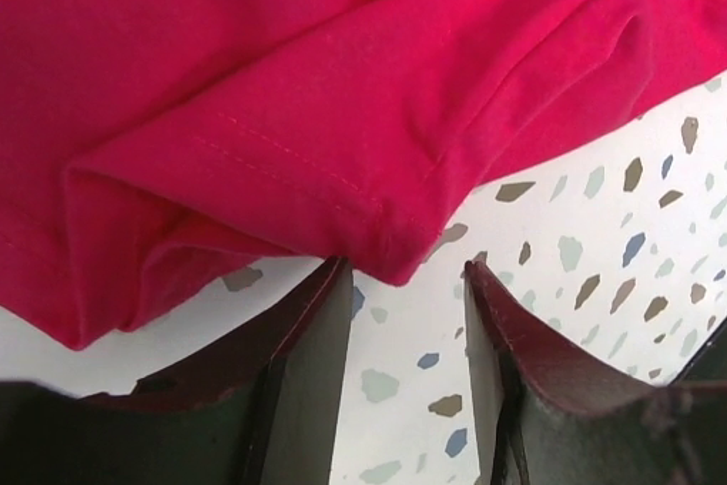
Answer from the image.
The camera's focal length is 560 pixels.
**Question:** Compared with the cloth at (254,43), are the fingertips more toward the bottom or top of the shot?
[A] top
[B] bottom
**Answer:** B

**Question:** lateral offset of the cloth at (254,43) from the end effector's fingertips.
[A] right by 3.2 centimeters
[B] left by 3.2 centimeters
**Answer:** B

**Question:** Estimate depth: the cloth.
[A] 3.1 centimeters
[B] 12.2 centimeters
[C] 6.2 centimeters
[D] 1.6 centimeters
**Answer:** B

